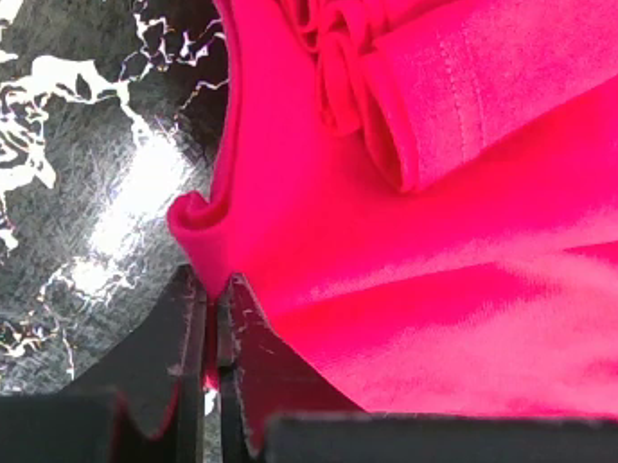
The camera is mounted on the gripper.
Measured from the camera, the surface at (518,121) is 18.5 cm away.
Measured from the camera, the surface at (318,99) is 18.6 cm away.
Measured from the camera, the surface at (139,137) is 21.4 cm away.
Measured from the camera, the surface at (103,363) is 9.3 cm away.
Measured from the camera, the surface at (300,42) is 18.3 cm away.
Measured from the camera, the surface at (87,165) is 21.4 cm away.
